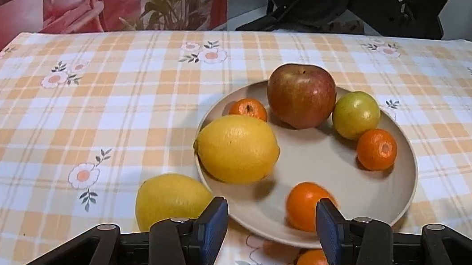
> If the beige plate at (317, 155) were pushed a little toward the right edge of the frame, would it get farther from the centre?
yes
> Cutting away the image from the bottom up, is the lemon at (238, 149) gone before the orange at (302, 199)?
no
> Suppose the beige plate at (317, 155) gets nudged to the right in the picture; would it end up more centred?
no
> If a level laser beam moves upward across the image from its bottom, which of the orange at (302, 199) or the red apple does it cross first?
the orange
